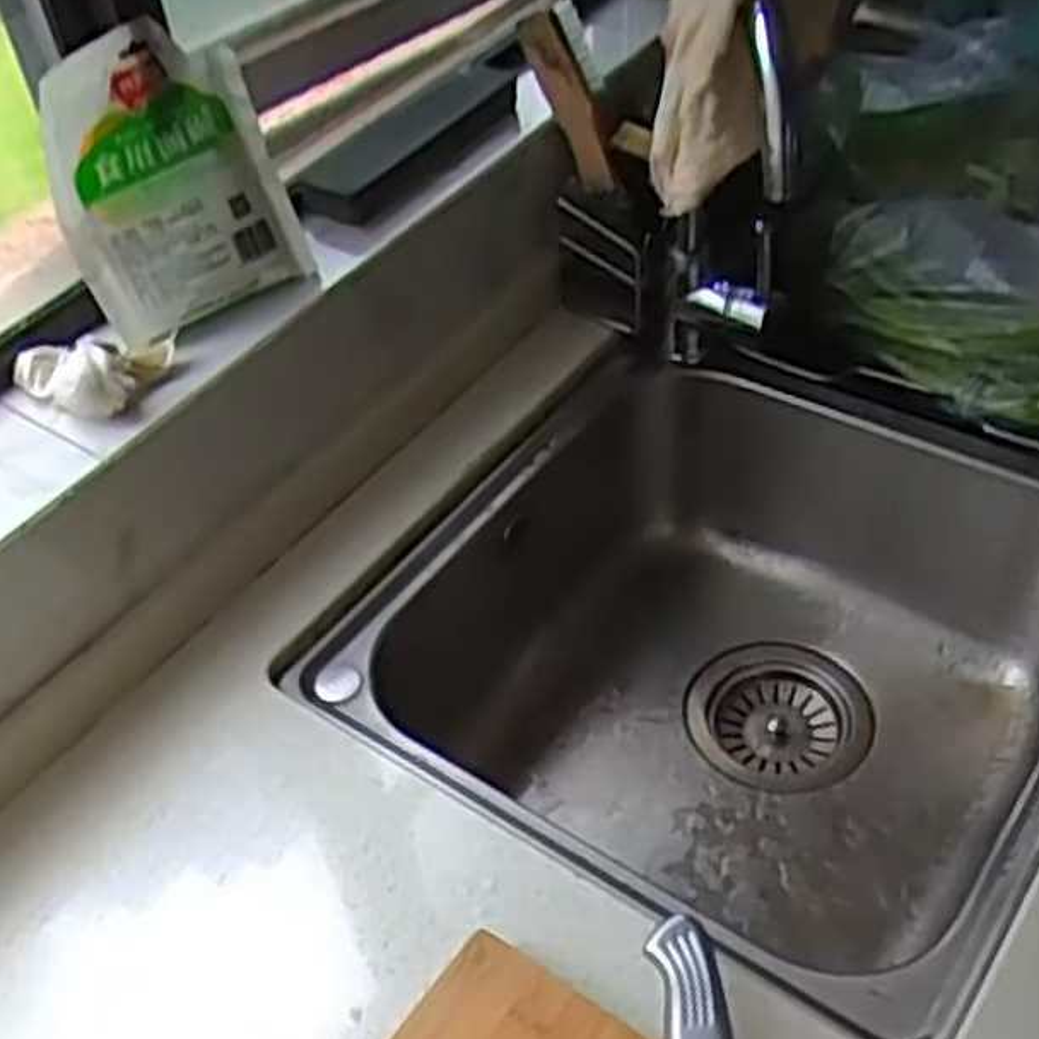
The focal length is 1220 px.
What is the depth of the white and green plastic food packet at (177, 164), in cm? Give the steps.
Opposite edges: (106, 32), (217, 312)
True span ~ 18.5 cm
Span in the image = sqrt((217 - 106)**2 + (312 - 32)**2) = 301 px
Distance from the camera = focal length * true span / span in the image = 1220 * 18.5 / 301 = 75.0 cm
